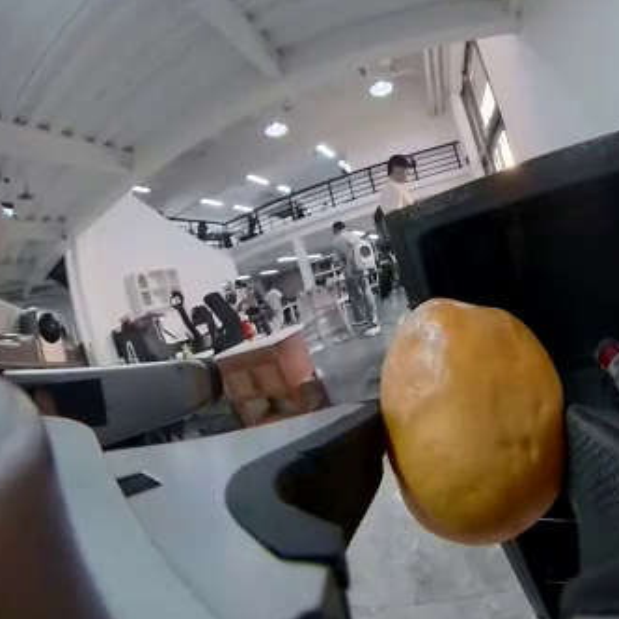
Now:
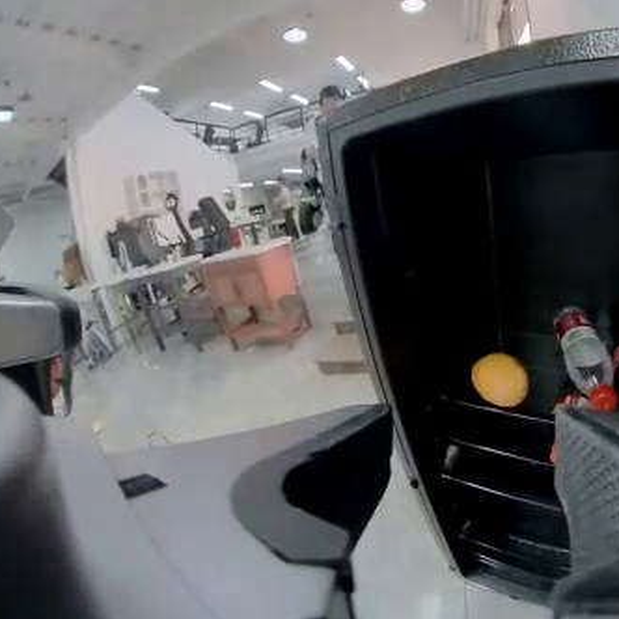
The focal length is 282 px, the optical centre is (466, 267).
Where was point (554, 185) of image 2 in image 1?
[570, 237]
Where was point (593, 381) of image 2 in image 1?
out of view
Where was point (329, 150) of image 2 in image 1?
[403, 242]
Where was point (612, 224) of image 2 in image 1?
out of view
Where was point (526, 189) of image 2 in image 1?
[547, 245]
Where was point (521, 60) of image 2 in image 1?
[564, 160]
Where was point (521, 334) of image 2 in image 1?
[566, 374]
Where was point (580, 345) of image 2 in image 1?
out of view
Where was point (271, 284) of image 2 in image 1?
[289, 372]
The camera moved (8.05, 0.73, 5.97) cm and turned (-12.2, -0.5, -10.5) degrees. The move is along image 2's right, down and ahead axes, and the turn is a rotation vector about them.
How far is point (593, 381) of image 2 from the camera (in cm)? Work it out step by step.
Same point in image 1: out of view, so can't triangulate
Depth ≈ 35.2 cm
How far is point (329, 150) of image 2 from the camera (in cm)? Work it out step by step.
Same point in image 1: (403, 242)
Lens distortion: too large to triangulate
Depth ≈ 26.6 cm
